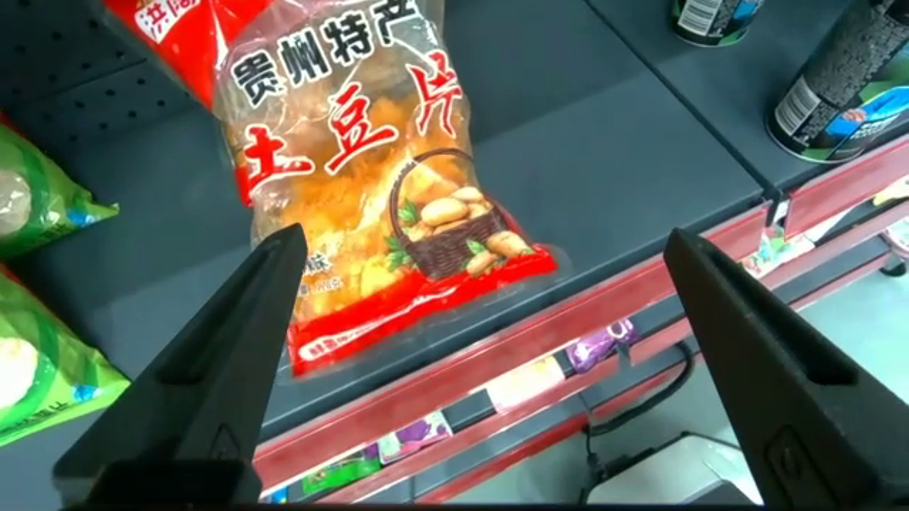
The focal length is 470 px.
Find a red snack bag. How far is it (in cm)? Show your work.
Position in the image: (323, 77)
Opposite edges: (237, 182), (455, 71)
Apparent size = sqrt((455 - 237)^2 + (182 - 71)^2) = 245 px
Physical size ≈ 14.7 cm
Depth = focal length * physical size / apparent size = 470 * 14.7 / 245 = 28.2 cm
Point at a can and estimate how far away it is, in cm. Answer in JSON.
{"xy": [712, 22], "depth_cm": 37.3}
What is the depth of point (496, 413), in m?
0.680
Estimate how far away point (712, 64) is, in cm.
38.3
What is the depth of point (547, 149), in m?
0.360
